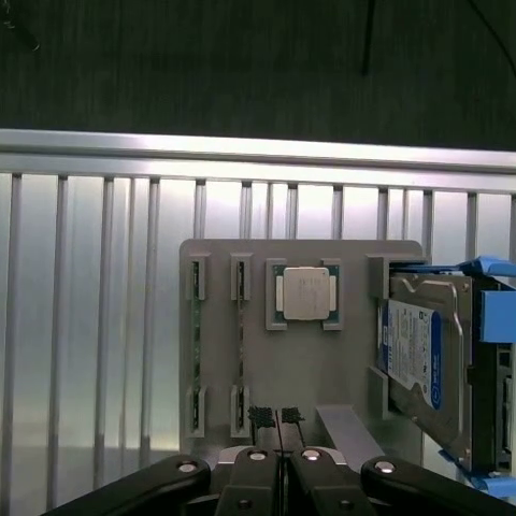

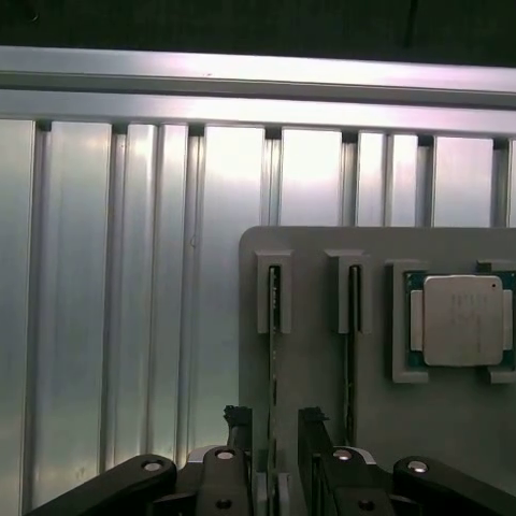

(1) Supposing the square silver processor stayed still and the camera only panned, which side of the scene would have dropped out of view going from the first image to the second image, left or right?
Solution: right
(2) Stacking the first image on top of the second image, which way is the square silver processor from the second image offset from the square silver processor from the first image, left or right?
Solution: right
